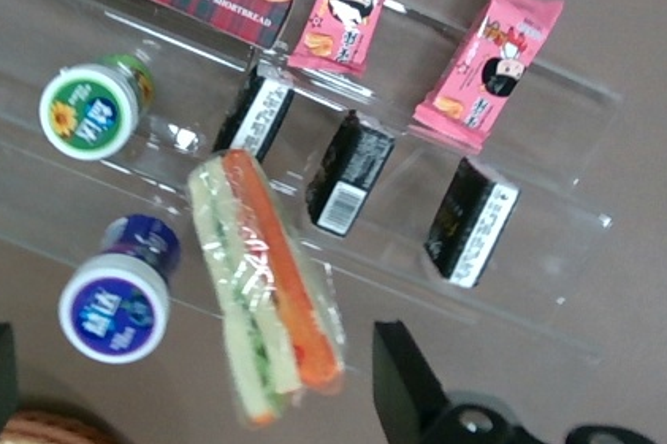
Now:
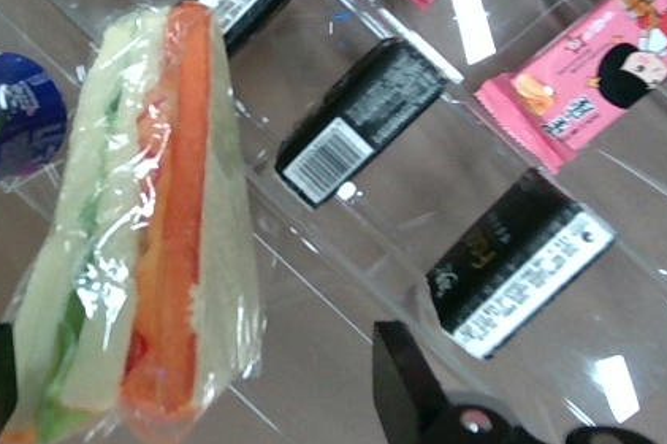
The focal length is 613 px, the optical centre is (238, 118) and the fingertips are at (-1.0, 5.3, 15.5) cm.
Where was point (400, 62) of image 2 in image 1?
[363, 138]
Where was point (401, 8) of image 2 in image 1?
[347, 78]
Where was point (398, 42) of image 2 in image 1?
[357, 124]
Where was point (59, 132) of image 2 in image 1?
[178, 252]
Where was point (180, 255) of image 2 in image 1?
[298, 299]
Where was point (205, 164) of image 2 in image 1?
[286, 243]
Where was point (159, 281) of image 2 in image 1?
[294, 316]
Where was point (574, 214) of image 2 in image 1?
[492, 187]
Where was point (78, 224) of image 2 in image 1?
[235, 303]
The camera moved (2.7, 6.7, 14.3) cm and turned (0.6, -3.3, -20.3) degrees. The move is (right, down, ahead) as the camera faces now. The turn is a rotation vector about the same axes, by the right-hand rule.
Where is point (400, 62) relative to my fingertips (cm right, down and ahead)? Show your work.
Match in image 1: (363, 138)
Lens distortion: small
Without the rotation = (363, 138) rotated by (-0.6, 3.3, 20.3) degrees = (383, 194)
Shift in y = 194 - 62 = 132 px
Pixels from centre = 194 - 118 = 76 px
Depth = (focal length · move down - pixels from centre · move ahead) / shift = (613 · 6.7 - 76 · 14.3) / 132 = (4107.1 - 1086.8) / 132 = 3020.3 / 132 = 22.9 cm
Right of the camera = (x - centre x) · depth / focal length = (400 - 238) · 22.9 / 613 = 6.1 cm
Down from the camera = (y - centre y) · depth / focal length = (62 - 118) · 22.9 / 613 = -2.1 cm
From the fingertips = (right, down, depth) - fingertips = (6.1, -2.1, 22.9) - (-1.0, 5.3, 15.5) = (7.1, -7.4, 7.4) cm
Between the fingers? no
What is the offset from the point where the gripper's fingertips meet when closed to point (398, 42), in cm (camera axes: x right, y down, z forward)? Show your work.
Match in image 1: (357, 124)
Lens distortion: small
Without the rotation = (357, 124) rotated by (-0.6, 3.3, 20.3) degrees = (383, 178)
Shift in y = 178 - 42 = 136 px
Pixels from centre = 178 - 118 = 60 px
Depth = (focal length · move down - pixels from centre · move ahead) / shift = (613 · 6.7 - 60 · 14.3) / 136 = (4107.1 - 858) / 136 = 3249.1 / 136 = 23.9 cm
Right of the camera = (x - centre x) · depth / focal length = (398 - 238) · 23.9 / 613 = 6.2 cm
Down from the camera = (y - centre y) · depth / focal length = (42 - 118) · 23.9 / 613 = -3.0 cm
From the fingertips = (right, down, depth) - fingertips = (6.2, -3.0, 23.9) - (-1.0, 5.3, 15.5) = (7.2, -8.3, 8.4) cm
Between the fingers? no
